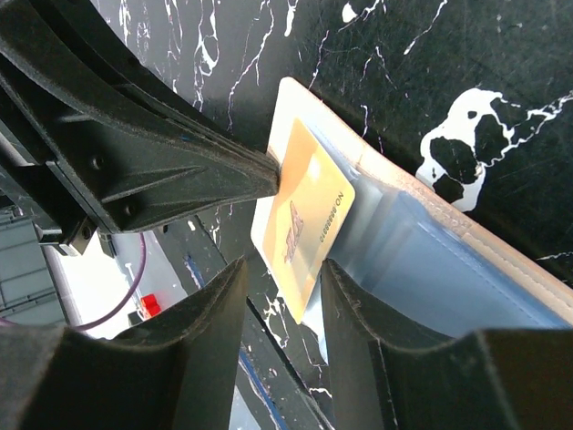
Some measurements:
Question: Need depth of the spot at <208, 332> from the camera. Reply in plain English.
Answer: Measured from the camera, the spot at <208, 332> is 0.077 meters away.

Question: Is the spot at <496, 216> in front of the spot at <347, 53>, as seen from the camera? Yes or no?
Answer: yes

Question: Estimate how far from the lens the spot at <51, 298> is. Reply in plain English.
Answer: In camera coordinates, the spot at <51, 298> has a depth of 2.129 meters.

